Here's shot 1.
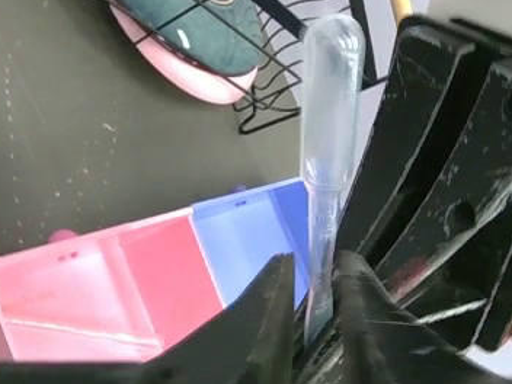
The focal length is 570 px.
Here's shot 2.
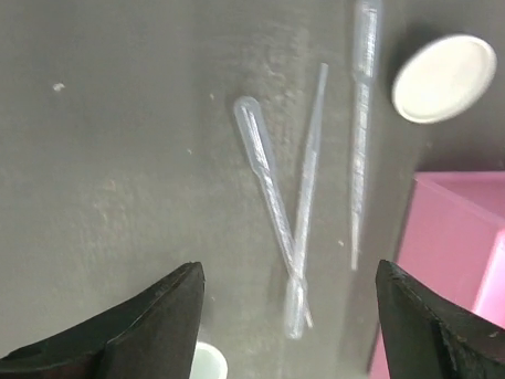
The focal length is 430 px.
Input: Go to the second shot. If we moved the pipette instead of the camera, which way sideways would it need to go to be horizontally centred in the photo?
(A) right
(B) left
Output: (B)
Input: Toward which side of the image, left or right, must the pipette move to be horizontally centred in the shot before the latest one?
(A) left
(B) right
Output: (A)
